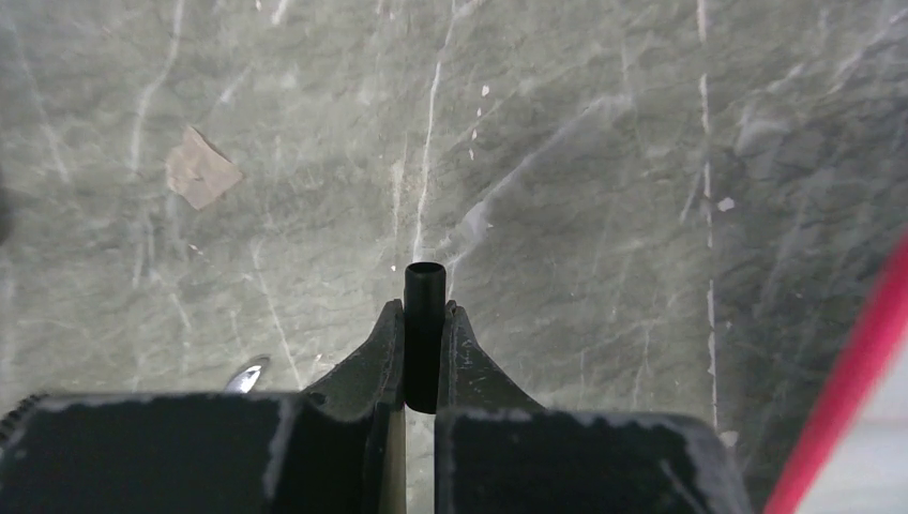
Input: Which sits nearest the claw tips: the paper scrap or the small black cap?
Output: the small black cap
